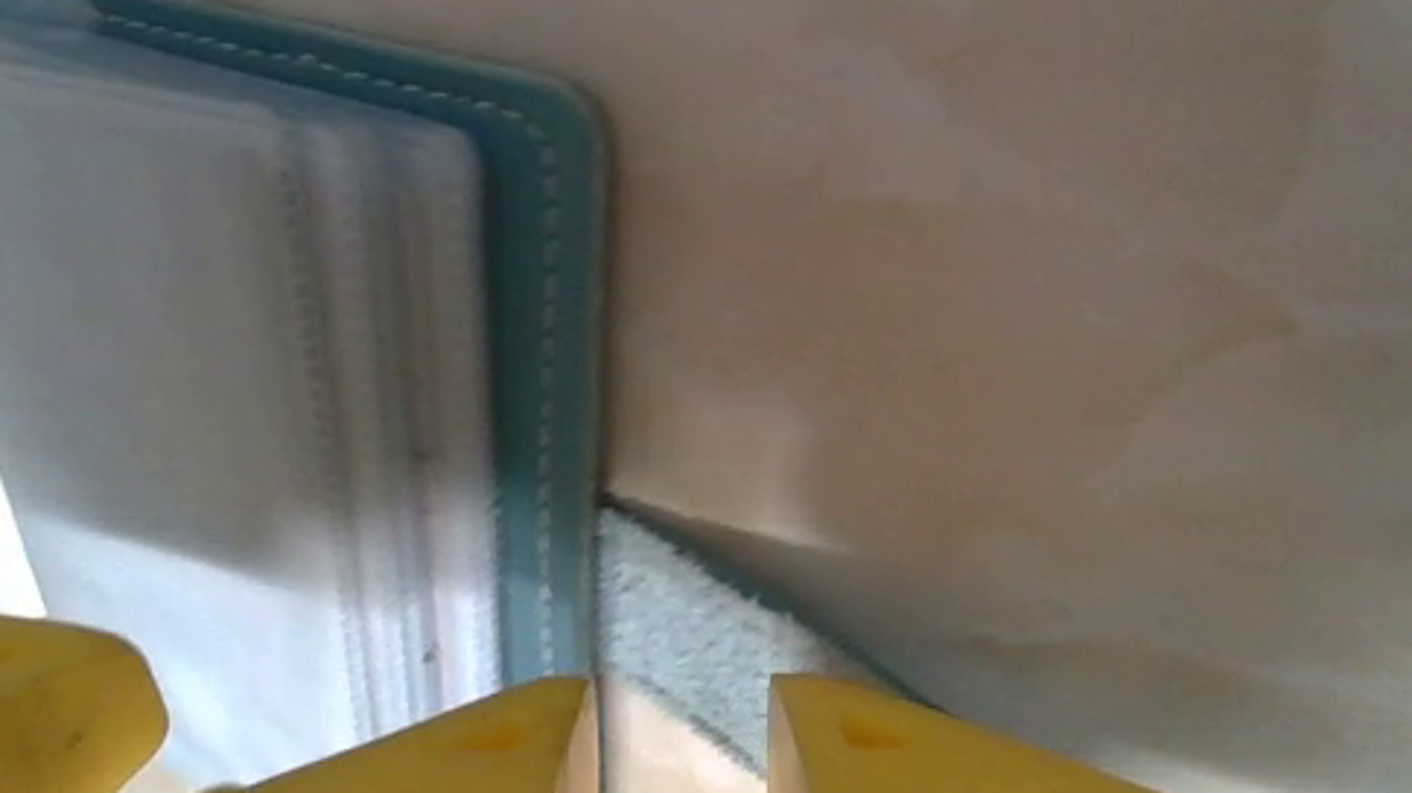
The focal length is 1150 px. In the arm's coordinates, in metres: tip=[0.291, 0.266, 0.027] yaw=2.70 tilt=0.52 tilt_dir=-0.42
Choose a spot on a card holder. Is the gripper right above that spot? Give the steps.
Card holder: at (252, 275)
Going straight down, the gripper lands at: (761, 622)
Error right in the picture ≈ -0.051 m
Error up in the picture ≈ 0.027 m
Picture right, in the arm's axes = (cos(yaw), sin(yaw)) = (cos(2.70), sin(2.70)) = (-0.904, 0.427)
Picture up, in the arm's axes = (-sin(yaw), cos(yaw)) = (-0.427, -0.904)
Move = error right * picture right + error up * picture up = -0.051 * (-0.904, 0.427) + 0.027 * (-0.427, -0.904) = (0.035, -0.046) m
Target = tip + move = (0.291, 0.266) + (0.035, -0.046) = (0.326, 0.220) m
Length of the move = sqrt(0.035^2 + (-0.046)^2) = 0.058 m
Lined up (within 0.02 m)? 0.058 >= 0.02, so no
